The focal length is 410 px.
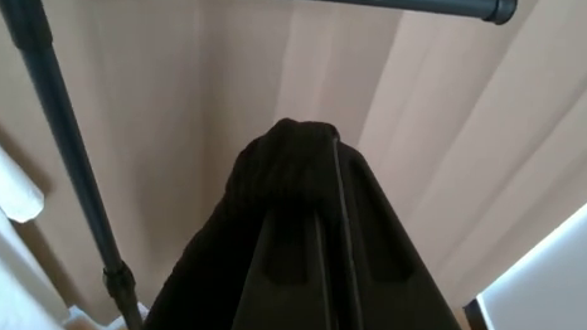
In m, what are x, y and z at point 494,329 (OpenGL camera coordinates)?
(0.612, -0.500, -1.233)

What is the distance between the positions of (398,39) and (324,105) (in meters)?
0.148

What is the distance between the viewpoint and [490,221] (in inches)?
36.64

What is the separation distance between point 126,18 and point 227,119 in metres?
0.208

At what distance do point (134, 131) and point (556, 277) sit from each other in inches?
41.16

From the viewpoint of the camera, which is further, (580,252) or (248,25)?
(580,252)

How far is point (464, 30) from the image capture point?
21.32 inches

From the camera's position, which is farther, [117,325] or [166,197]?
[117,325]

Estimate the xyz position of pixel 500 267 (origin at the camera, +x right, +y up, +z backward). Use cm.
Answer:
(57.7, -28.6, -113.3)

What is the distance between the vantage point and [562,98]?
0.629 m

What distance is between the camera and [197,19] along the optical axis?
50.8 cm

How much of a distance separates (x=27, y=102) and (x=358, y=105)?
0.484 meters

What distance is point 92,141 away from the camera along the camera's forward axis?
64.9 cm

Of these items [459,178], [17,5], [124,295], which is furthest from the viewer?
[459,178]

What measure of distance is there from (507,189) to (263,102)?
1.781ft

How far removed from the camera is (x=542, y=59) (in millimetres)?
571

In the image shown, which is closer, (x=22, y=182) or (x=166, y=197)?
(x=22, y=182)

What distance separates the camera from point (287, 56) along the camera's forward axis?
0.556 metres

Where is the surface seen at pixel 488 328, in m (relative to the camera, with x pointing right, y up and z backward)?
(0.608, -0.510, -1.266)

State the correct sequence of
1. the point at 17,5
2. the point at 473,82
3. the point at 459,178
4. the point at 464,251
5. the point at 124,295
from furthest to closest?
the point at 464,251, the point at 459,178, the point at 473,82, the point at 124,295, the point at 17,5

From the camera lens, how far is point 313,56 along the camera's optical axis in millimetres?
562

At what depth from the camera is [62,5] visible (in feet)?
1.545

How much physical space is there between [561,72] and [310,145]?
618 mm
